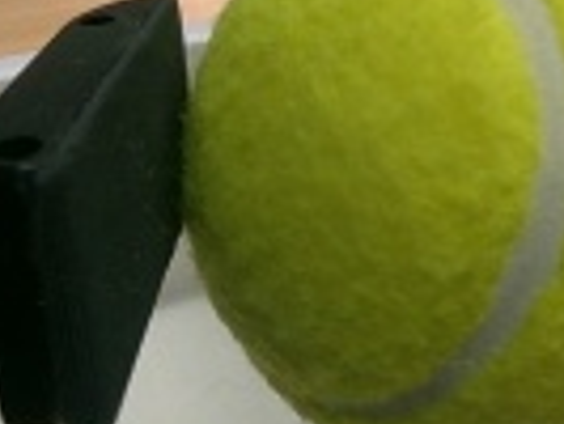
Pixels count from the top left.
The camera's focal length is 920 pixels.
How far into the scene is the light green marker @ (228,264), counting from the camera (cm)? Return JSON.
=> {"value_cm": null}
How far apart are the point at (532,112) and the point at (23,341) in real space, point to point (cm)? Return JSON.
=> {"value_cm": 5}
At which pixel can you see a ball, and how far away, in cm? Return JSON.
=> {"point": [485, 171], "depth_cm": 8}
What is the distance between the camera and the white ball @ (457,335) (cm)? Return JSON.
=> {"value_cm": null}
